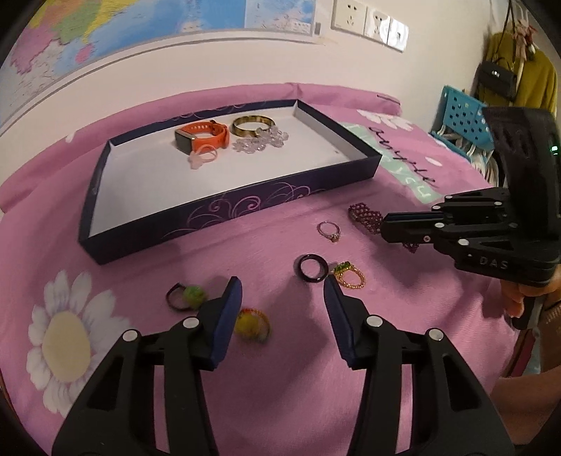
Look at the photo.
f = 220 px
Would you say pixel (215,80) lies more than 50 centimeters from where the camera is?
no
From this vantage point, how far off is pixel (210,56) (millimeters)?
The z-distance from the camera to pixel (210,56) is 261 millimeters.
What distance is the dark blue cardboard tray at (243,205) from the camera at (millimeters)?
The distance from the camera to the dark blue cardboard tray at (243,205) is 165 millimeters.
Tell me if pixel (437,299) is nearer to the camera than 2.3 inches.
no
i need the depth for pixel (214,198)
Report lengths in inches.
Along the camera's viewing axis, pixel (214,198) is 5.7 inches out.
